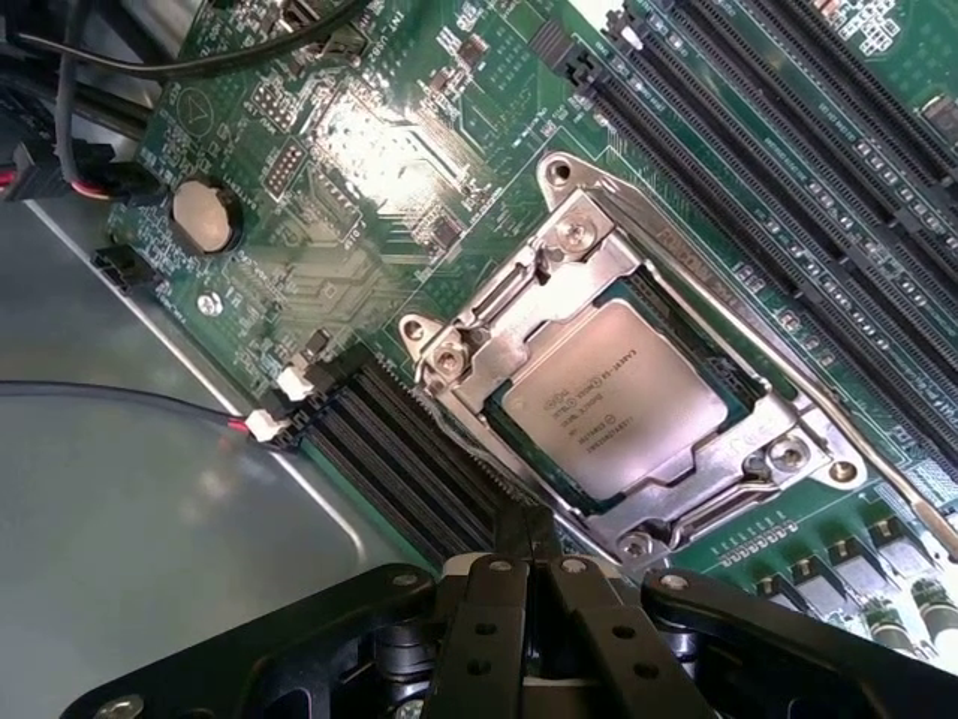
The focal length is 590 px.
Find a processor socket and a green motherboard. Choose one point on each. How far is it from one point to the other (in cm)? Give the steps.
Processor socket: pixel (606, 397), depth ≈ 14.2 cm
Green motherboard: pixel (377, 168), depth ≈ 15.0 cm
Offset in the image plane ≈ 8.1 cm
Depth offset = 15.0 - 14.2 = 0.8 cm
Distance = sqrt(offset in the image plane^2 + depth offset^2) = sqrt(8.1^2 + 0.8^2) = 8.1 cm
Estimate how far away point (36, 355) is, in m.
0.158
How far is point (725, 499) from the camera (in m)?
0.144
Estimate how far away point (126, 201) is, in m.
0.165
